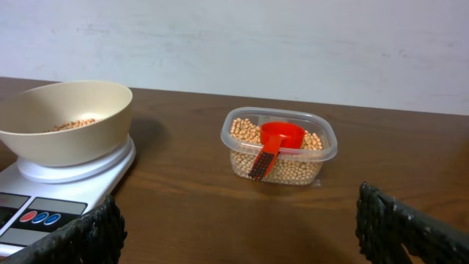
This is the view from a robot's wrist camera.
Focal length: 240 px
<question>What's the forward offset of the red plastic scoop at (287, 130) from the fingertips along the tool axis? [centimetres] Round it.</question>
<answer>26 cm</answer>
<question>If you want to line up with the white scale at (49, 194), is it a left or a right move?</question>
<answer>left</answer>
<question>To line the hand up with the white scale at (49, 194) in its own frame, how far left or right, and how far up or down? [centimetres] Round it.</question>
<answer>left 22 cm, down 12 cm</answer>
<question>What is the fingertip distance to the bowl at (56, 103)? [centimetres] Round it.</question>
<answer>39 cm</answer>
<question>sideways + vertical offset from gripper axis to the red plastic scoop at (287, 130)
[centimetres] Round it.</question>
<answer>right 8 cm, down 8 cm</answer>
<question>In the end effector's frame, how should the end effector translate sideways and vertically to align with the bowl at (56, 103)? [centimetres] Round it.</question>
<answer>left 27 cm, down 4 cm</answer>
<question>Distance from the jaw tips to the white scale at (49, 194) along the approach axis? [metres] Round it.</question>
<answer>0.15 m</answer>
